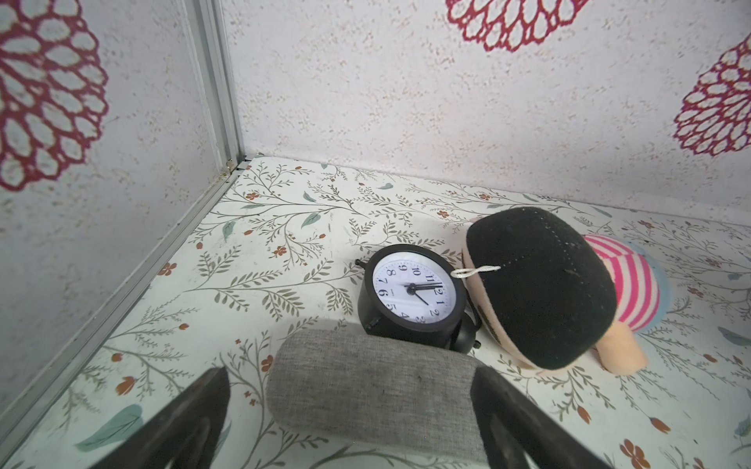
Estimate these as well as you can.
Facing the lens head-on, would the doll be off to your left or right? Left
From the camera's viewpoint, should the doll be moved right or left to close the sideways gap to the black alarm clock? Left
